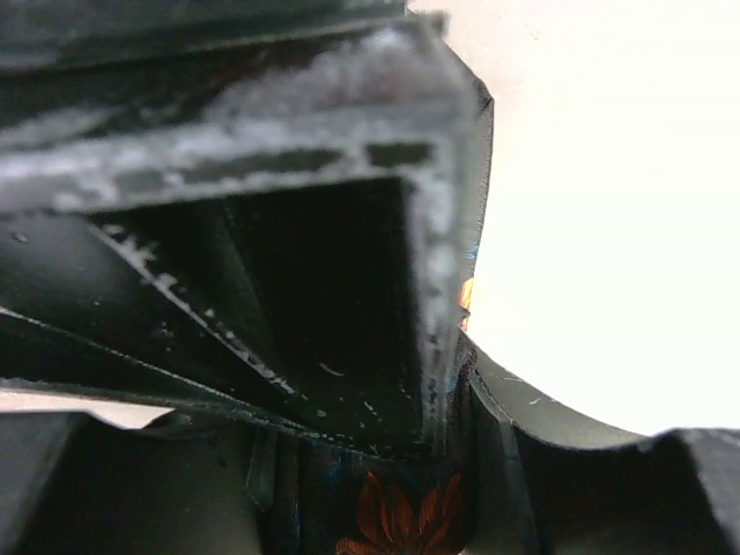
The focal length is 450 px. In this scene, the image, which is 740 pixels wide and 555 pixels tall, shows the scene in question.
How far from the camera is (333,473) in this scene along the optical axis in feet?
0.327

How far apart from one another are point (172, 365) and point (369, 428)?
0.032 m

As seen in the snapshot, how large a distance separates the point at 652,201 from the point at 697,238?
0.068ft

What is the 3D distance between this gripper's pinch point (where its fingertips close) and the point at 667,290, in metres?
0.099

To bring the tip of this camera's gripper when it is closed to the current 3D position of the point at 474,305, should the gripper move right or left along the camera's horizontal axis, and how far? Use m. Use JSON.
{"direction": "right", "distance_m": 0.032}

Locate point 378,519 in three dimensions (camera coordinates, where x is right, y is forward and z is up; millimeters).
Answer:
(1, 95, -51)

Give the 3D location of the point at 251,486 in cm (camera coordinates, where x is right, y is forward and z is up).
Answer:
(-2.1, 7.5, -3.5)

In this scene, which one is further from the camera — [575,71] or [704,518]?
[575,71]

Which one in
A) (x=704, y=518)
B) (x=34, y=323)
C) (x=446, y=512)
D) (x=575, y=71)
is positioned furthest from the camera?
(x=575, y=71)

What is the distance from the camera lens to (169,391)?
0.198 feet

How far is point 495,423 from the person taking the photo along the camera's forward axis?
0.254 feet

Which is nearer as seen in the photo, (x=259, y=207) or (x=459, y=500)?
(x=259, y=207)

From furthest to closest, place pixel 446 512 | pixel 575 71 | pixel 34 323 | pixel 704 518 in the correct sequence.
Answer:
1. pixel 575 71
2. pixel 446 512
3. pixel 34 323
4. pixel 704 518

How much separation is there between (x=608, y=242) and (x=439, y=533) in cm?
10.5

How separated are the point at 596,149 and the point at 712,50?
4.4 centimetres

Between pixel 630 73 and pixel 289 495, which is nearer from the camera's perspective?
pixel 289 495

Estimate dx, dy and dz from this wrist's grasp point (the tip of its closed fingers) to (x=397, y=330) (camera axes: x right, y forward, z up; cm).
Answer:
(0.2, -9.4, 1.3)

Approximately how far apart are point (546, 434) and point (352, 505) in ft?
0.168

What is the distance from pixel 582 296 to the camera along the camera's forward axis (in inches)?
5.94

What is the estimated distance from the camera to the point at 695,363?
15.7cm

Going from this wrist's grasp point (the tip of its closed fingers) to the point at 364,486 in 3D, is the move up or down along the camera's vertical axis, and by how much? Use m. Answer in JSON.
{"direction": "down", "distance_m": 0.026}

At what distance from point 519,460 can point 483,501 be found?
29mm

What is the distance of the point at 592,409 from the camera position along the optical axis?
0.159m

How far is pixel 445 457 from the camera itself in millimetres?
97

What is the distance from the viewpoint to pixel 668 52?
136 millimetres

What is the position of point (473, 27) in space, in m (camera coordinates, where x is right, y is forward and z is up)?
(0.029, 0.134, 0.075)

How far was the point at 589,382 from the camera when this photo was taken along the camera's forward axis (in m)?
0.157
